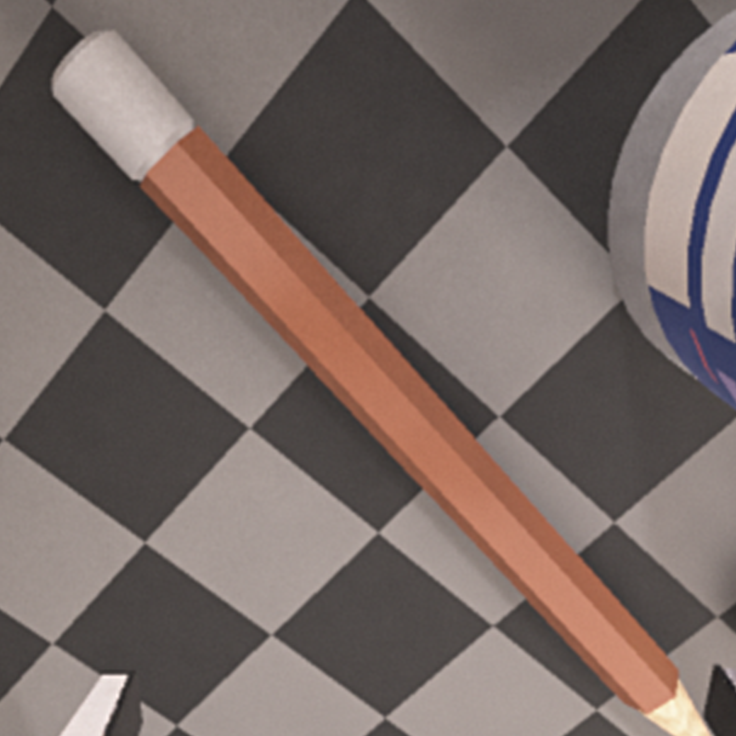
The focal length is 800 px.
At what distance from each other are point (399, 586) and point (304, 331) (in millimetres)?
48

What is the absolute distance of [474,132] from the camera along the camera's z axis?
0.110 m

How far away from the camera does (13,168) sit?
0.359 feet

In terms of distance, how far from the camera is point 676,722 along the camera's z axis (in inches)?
5.00

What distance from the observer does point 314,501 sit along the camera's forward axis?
0.124 meters

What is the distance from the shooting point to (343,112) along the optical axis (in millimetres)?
109

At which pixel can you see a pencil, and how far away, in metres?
(363, 370), 0.108 metres

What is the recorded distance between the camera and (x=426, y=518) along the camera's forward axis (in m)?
0.125

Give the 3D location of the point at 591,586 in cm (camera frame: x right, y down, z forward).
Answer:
(3.4, 3.4, 12.1)

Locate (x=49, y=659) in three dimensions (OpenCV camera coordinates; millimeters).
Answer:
(-55, 50, 131)

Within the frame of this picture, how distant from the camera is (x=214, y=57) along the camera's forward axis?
0.106 meters

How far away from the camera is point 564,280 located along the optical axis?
11.5 cm
